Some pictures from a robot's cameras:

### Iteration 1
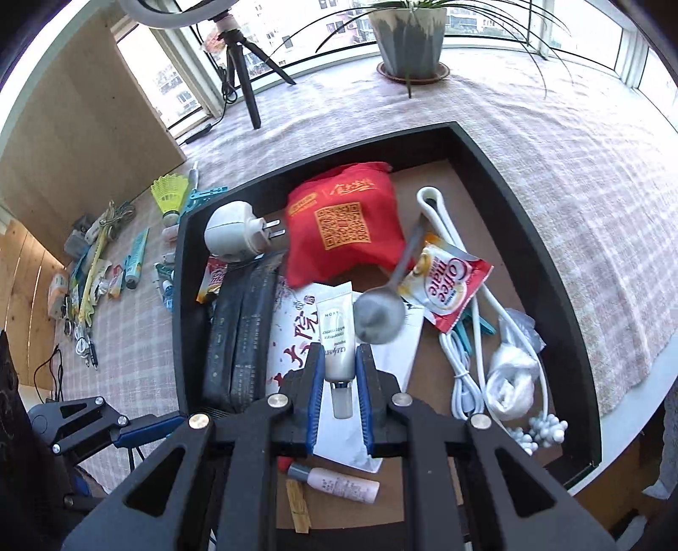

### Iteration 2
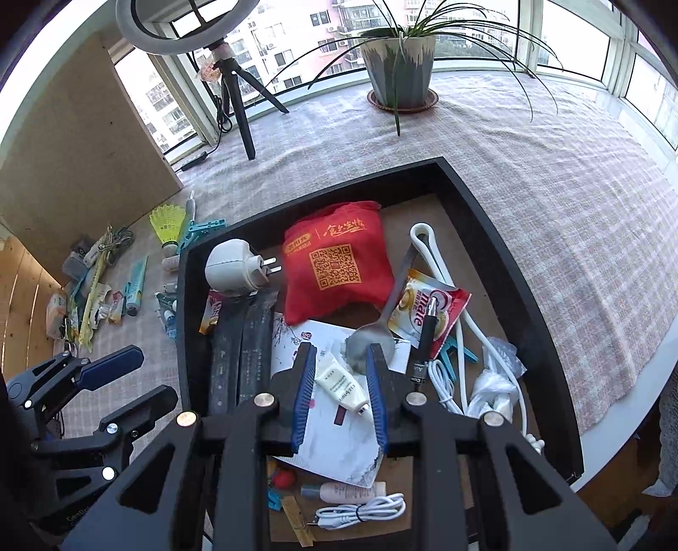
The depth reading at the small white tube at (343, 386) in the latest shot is 0.18 m.
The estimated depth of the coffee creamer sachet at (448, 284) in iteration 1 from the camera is 0.19 m.
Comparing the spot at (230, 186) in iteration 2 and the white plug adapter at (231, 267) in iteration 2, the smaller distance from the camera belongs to the white plug adapter at (231, 267) in iteration 2.
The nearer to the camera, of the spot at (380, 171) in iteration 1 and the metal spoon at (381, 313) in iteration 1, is the metal spoon at (381, 313) in iteration 1.
